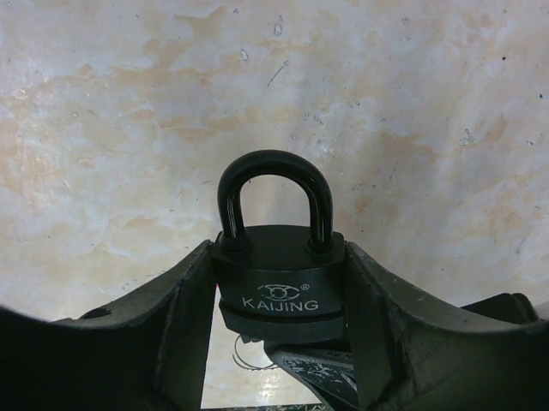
the point at (x=157, y=58) depth from viewpoint: 18.6 centimeters.
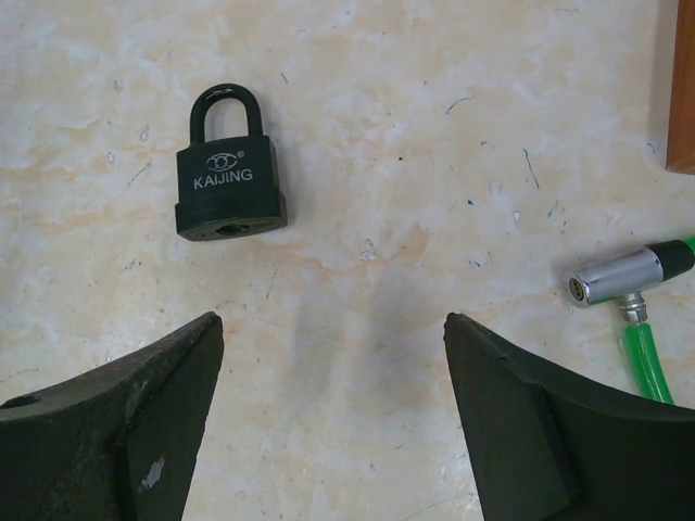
the point at (x=371, y=404) depth from viewpoint: 22.3 centimeters.
